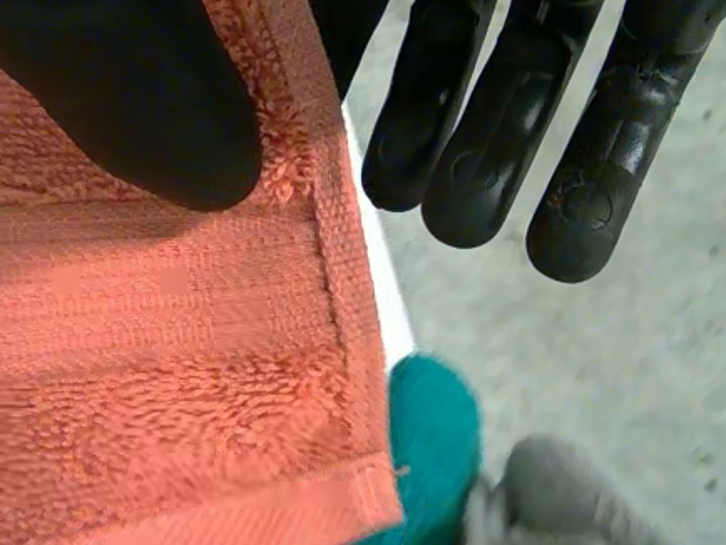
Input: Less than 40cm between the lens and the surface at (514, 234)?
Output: No.
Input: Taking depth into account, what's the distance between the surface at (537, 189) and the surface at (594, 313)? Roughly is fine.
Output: Roughly 11cm.
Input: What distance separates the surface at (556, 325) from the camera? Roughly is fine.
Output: Roughly 54cm.
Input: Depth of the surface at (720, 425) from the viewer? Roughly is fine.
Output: Roughly 51cm.
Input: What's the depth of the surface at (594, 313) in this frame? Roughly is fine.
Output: Roughly 52cm.
